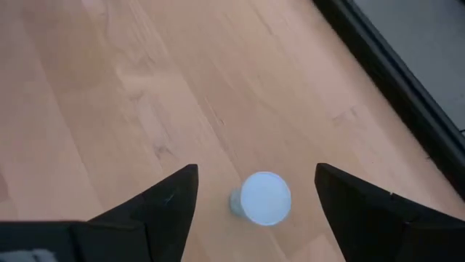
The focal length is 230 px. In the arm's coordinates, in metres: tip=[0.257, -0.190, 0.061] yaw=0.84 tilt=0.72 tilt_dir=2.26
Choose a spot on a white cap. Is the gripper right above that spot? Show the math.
White cap: pixel (265, 198)
Spot straight below the gripper: (255, 172)
Gap right in the image ≈ 0.004 m
Gap up in the image ≈ -0.012 m
Image right, in the arm's axes = (cos(yaw), sin(yaw)) = (cos(0.84), sin(0.84)) = (0.667, 0.745)
Image up, in the arm's axes = (-sin(yaw), cos(yaw)) = (-0.745, 0.667)
Move = gap right × image right + gap up × image up = 0.004 × (0.667, 0.745) + (-0.012) × (-0.745, 0.667) = (0.012, -0.005) m
New position = tip + move = (0.257, -0.190) + (0.012, -0.005) = (0.269, -0.195) m
Distance to move = √(0.012² + (-0.005)²) = 0.013 m
Lined up (within 0.02 m)? 0.013 < 0.02, so yes
